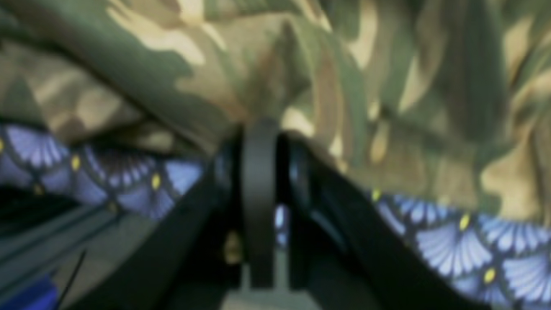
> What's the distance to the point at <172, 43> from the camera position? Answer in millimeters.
Approximately 146 millimetres
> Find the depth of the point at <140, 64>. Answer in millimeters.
Approximately 147 millimetres
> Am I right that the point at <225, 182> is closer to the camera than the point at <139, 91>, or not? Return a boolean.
True
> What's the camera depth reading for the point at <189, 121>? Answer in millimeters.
Approximately 153 millimetres
